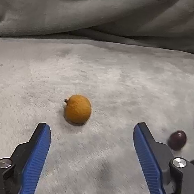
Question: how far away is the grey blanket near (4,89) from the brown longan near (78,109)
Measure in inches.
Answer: 3.3 in.

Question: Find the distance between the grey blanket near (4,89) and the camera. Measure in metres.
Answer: 0.191 m.

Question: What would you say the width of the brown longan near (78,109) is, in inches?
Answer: 1.1 in.

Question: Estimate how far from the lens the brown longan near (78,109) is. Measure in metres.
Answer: 0.181 m.

